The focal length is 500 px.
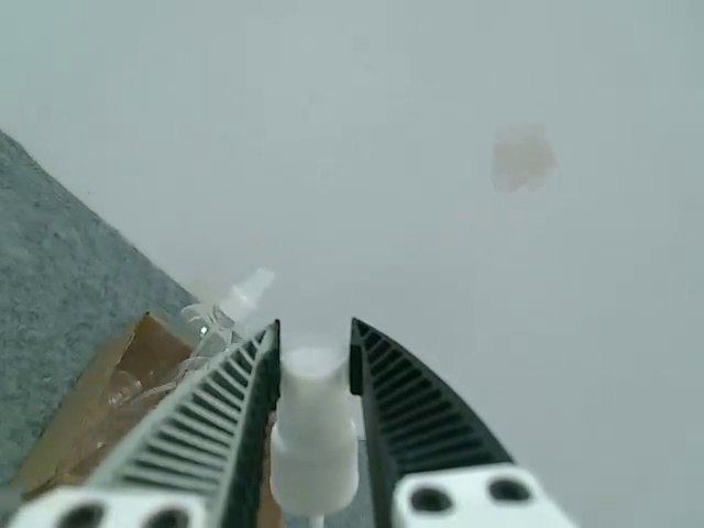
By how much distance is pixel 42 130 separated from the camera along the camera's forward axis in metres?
0.459

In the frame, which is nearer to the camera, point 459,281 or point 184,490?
point 184,490

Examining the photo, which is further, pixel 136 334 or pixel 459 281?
pixel 459 281

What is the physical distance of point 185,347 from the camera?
40.2 cm

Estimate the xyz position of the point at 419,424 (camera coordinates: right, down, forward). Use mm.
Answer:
(13, 29, 95)

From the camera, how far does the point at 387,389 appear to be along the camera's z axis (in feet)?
0.348

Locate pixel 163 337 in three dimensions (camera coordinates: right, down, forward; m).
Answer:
(-0.146, 0.053, 0.389)

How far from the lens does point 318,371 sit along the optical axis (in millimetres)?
129

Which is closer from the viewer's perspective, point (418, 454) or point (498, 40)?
point (418, 454)

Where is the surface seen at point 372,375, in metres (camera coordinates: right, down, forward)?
(0.005, 0.024, 0.112)

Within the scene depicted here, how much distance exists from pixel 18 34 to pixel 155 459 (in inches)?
20.09

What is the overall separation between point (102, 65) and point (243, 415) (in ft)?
1.541

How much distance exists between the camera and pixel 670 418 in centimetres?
66.4

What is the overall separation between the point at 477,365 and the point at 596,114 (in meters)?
0.312

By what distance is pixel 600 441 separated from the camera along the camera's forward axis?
0.672 m

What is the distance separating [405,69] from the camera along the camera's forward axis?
0.477m

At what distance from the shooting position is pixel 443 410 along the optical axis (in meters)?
0.096

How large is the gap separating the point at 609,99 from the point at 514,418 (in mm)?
400

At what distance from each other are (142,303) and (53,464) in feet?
0.555

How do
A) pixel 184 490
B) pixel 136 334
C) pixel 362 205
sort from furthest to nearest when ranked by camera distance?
pixel 362 205
pixel 136 334
pixel 184 490

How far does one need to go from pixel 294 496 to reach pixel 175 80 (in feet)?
1.408

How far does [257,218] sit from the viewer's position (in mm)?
530

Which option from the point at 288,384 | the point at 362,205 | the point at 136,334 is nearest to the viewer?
the point at 288,384
